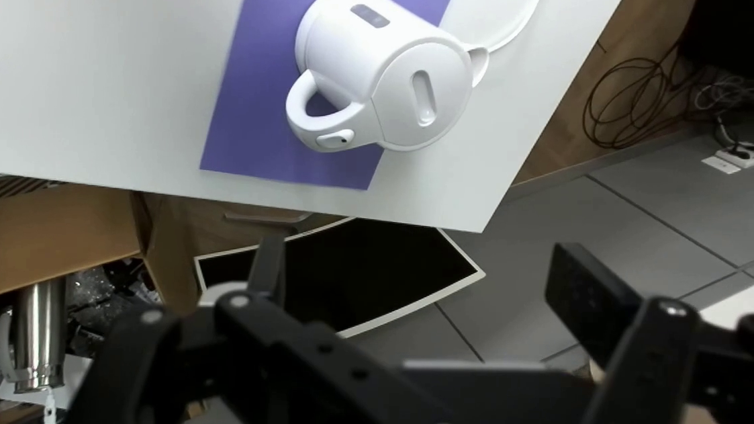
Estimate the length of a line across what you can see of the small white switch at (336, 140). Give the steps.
Real size ~ 3.4 cm
Edges: (320, 145), (353, 136)
Size in the image = sqrt((353 - 320)**2 + (145 - 136)**2) = 34 px
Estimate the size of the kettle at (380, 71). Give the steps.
Real size ~ 15.2 cm
Edges: (339, 151), (411, 12)
Size in the image = sqrt((411 - 339)**2 + (151 - 12)**2) = 157 px
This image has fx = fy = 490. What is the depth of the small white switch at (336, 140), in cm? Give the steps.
Depth = focal length * real size / size in the image = 490 * 3.4 / 34 = 49.0 cm
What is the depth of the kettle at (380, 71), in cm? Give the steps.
Depth = focal length * real size / size in the image = 490 * 15.2 / 157 = 47.4 cm
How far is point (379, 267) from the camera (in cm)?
149.2
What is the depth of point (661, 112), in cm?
214.3
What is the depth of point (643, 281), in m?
1.503
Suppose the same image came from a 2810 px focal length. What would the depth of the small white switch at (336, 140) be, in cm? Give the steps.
Depth = focal length * real size / size in the image = 2810 * 3.4 / 34 = 281.0 cm
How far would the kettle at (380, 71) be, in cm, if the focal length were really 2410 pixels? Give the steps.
Depth = focal length * real size / size in the image = 2410 * 15.2 / 157 = 233.3 cm
